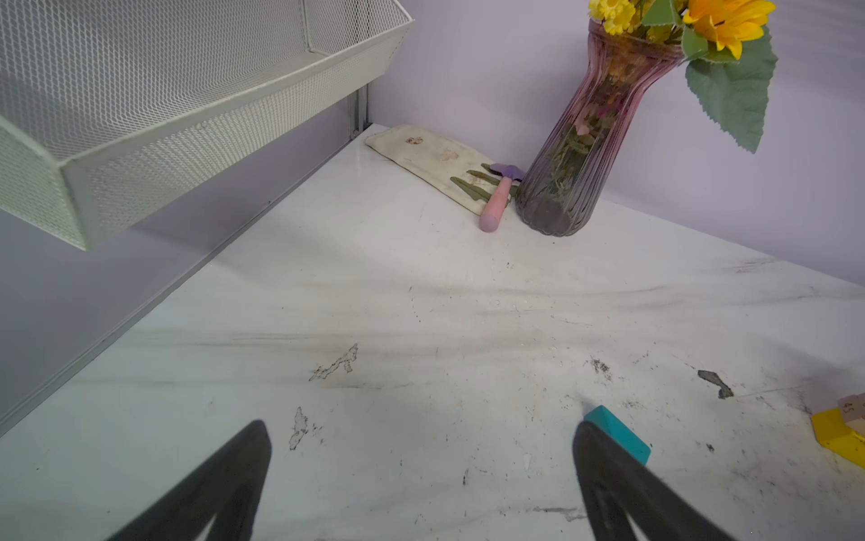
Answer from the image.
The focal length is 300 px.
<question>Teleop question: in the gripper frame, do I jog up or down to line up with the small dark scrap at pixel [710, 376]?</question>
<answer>down</answer>
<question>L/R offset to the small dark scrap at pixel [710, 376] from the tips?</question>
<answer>right 29.5 centimetres</answer>
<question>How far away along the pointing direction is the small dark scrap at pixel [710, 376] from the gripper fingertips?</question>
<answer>16.6 centimetres</answer>
